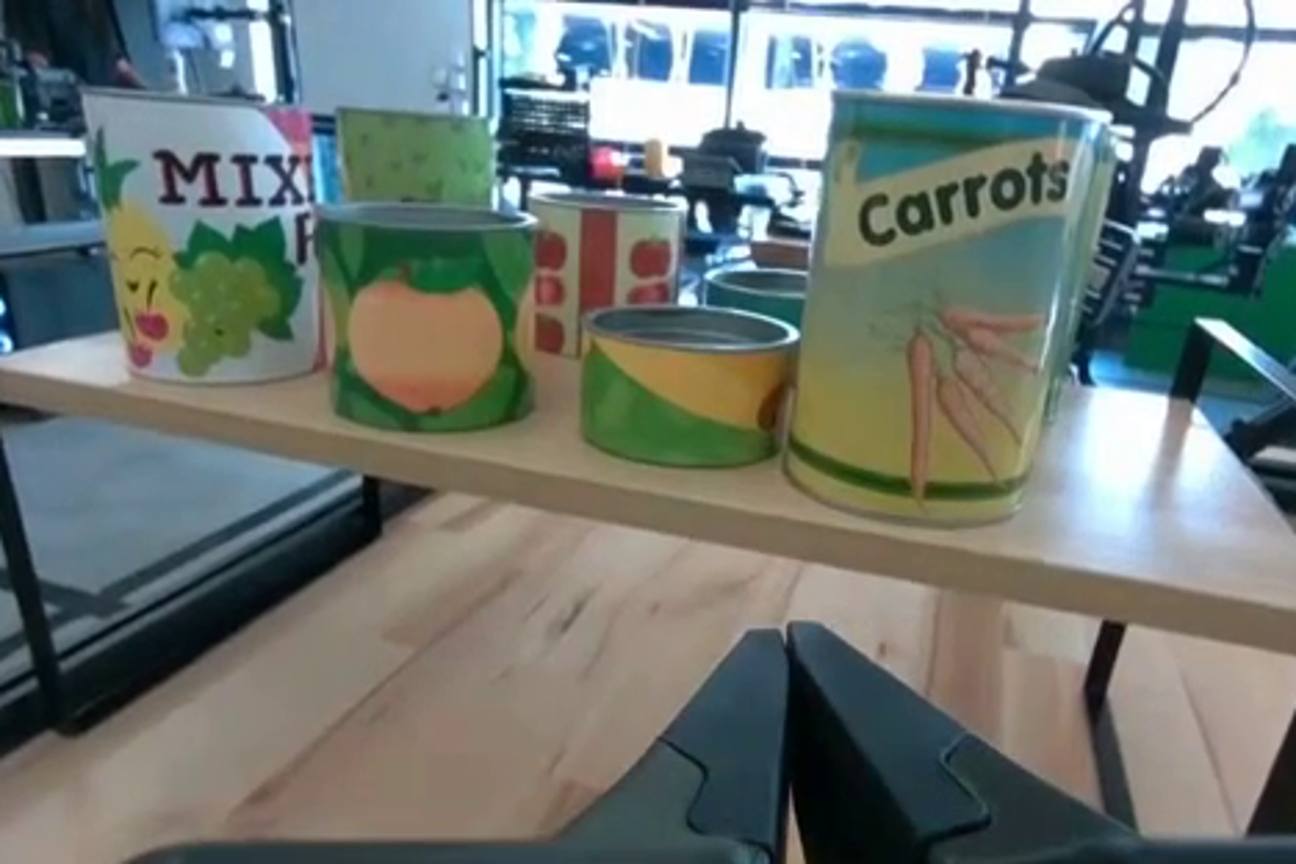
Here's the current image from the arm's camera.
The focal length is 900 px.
the carrot can at (962, 189) span	9 centimeters.
the carrot can at (962, 189) width	6 centimeters.
